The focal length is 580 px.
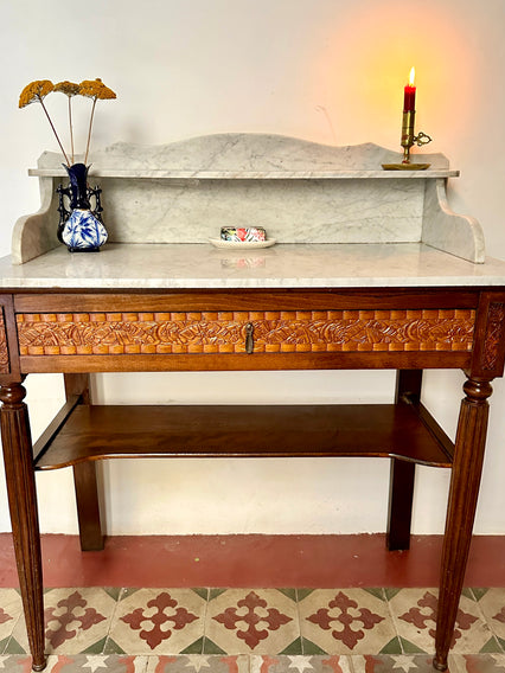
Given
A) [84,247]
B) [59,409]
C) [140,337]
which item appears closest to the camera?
[140,337]

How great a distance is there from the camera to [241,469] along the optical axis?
2129 mm

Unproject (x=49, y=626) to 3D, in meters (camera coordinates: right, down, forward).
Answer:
(-0.62, 0.88, 1.75)

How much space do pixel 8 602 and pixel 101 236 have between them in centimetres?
121

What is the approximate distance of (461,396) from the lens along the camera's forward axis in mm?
2076

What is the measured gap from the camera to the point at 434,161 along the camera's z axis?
1.77 meters

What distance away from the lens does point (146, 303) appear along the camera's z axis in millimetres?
1329

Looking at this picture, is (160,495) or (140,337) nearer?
(140,337)

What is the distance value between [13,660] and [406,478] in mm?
1360

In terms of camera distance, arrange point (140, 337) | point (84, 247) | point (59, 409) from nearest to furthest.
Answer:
point (140, 337)
point (84, 247)
point (59, 409)

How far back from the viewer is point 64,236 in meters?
1.59

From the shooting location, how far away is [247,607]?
1.82 meters

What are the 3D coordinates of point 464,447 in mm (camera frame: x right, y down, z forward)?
(535, 280, 1460)

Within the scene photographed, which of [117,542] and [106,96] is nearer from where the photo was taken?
[106,96]

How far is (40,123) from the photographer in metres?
1.81

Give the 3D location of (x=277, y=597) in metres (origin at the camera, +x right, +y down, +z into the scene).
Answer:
(0.08, 0.85, 1.86)

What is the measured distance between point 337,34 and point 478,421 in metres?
1.23

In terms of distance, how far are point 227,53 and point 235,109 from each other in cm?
17

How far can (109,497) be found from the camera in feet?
7.05

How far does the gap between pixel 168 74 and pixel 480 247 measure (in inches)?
42.3

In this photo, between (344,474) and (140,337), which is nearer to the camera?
(140,337)

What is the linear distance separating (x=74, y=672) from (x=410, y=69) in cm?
199

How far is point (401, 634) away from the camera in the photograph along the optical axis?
5.64 ft
